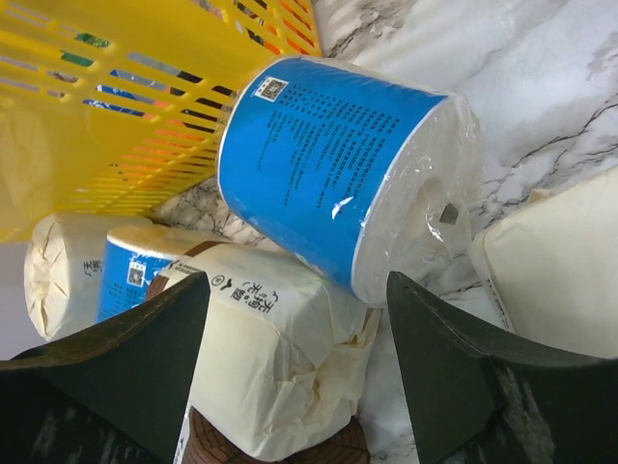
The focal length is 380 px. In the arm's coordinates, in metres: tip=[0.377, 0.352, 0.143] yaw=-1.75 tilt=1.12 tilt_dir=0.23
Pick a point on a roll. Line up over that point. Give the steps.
Roll: at (352, 166)
Going straight down, the gripper lands at: (340, 282)
Gap right in the picture: about 0.017 m
Gap up in the picture: about 0.047 m
Picture right, in the arm's axes = (cos(yaw), sin(yaw)) = (cos(-1.75), sin(-1.75)) = (-0.178, -0.984)
Picture up, in the arm's axes = (-sin(yaw), cos(yaw)) = (0.984, -0.178)
Move = gap right * picture right + gap up * picture up = 0.017 * (-0.178, -0.984) + 0.047 * (0.984, -0.178) = (0.043, -0.025) m
Goal = tip + move = (0.377, 0.352) + (0.043, -0.025) = (0.420, 0.327) m
Distance to move = sqrt(0.043^2 + (-0.025)^2) = 0.050 m
Lined up before moving (within 0.02 m)? 0.050 >= 0.02, so no
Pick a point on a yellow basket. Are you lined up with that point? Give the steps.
Yellow basket: at (84, 149)
Going straight down, the gripper lands at: (340, 282)
Gap right in the picture: about -0.157 m
Gap up in the picture: about 0.082 m
Picture right, in the arm's axes = (cos(yaw), sin(yaw)) = (cos(-1.75), sin(-1.75)) = (-0.178, -0.984)
Picture up, in the arm's axes = (-sin(yaw), cos(yaw)) = (0.984, -0.178)
Move = gap right * picture right + gap up * picture up = -0.157 * (-0.178, -0.984) + 0.082 * (0.984, -0.178) = (0.109, 0.140) m
Goal = tip + move = (0.377, 0.352) + (0.109, 0.140) = (0.486, 0.492) m
Distance to move = sqrt(0.109^2 + 0.140^2) = 0.177 m
Lined up (within 0.02 m)? 0.177 >= 0.02, so no
